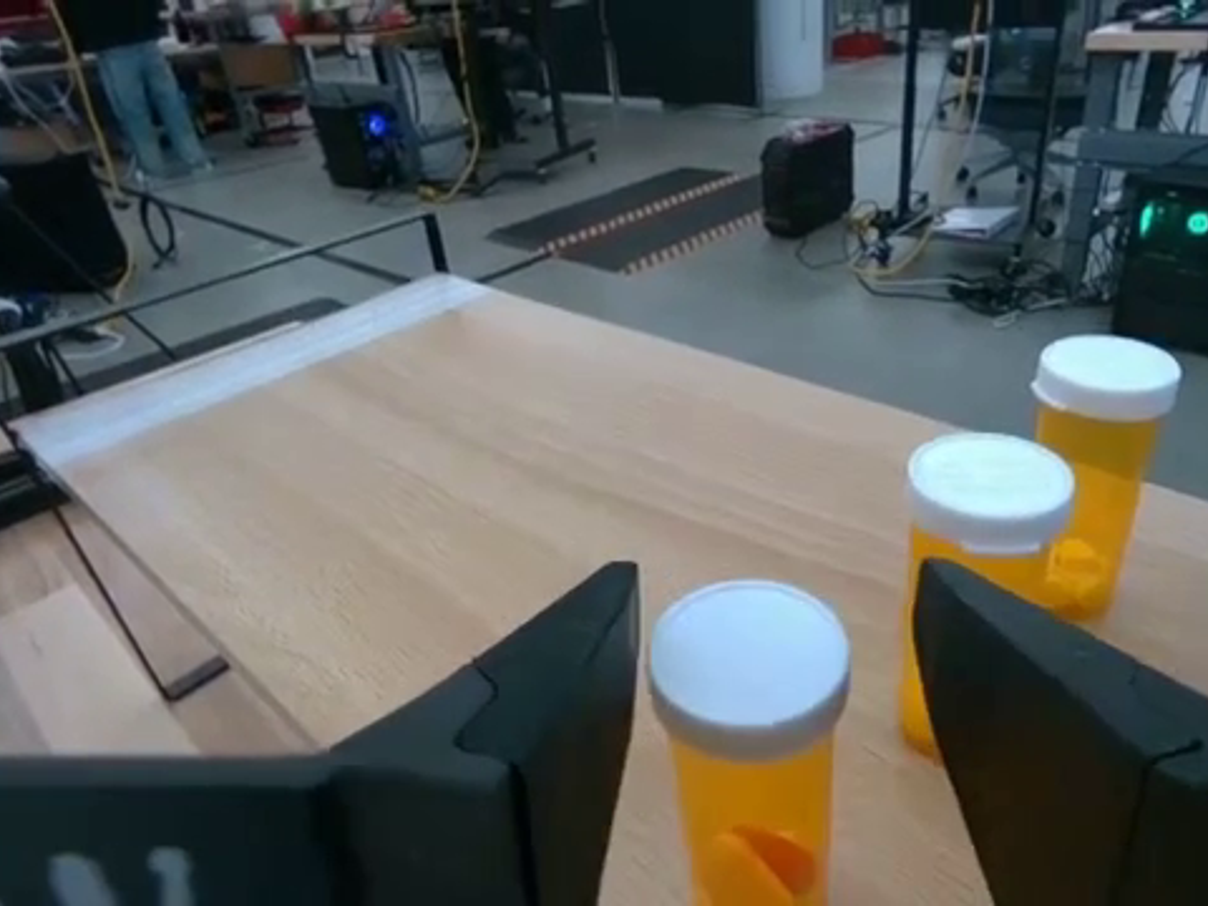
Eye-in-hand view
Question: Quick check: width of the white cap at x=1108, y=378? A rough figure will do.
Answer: 3 centimetres

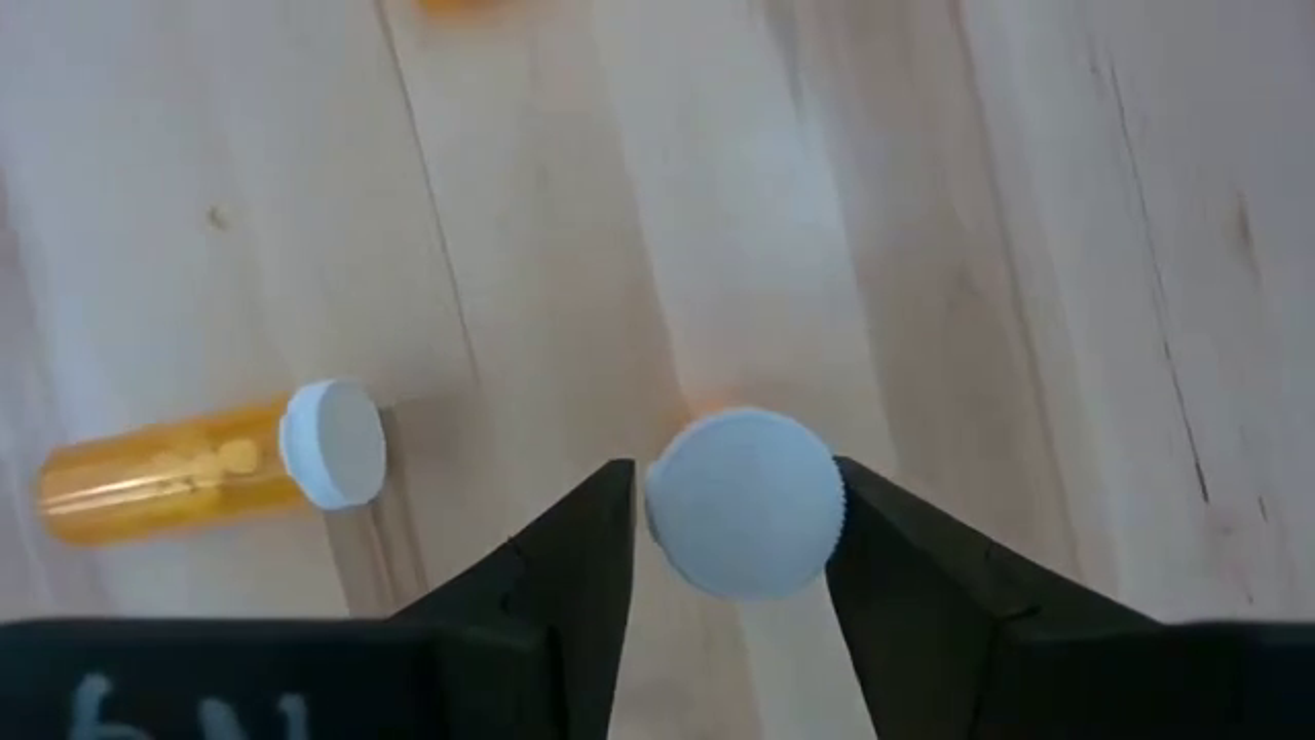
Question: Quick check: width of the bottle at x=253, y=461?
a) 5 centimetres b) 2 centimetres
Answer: b

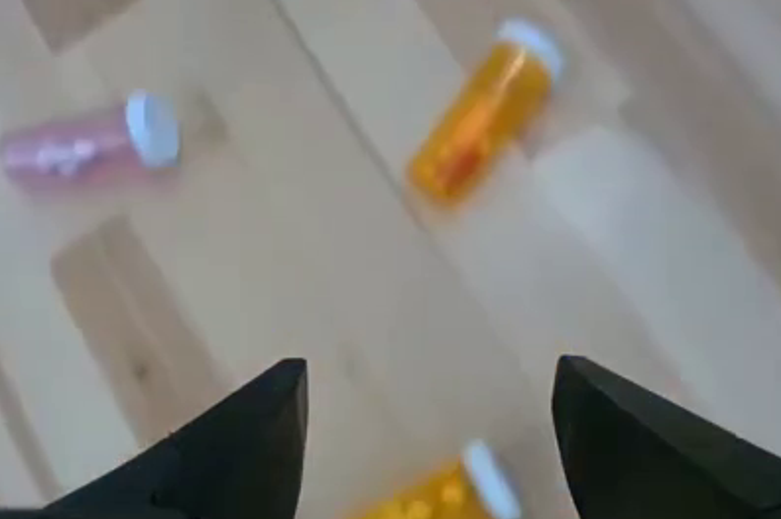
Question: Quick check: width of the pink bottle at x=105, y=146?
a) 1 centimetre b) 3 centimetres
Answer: b

